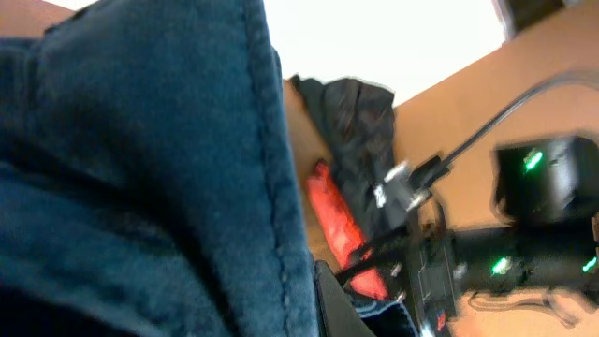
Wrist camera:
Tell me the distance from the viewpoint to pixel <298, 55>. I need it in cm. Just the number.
56.7
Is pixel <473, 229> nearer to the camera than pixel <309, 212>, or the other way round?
pixel <473, 229>
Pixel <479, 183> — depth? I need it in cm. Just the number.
79.0
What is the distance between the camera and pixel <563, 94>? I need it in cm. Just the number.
71.1
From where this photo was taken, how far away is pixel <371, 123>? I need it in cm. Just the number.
73.1
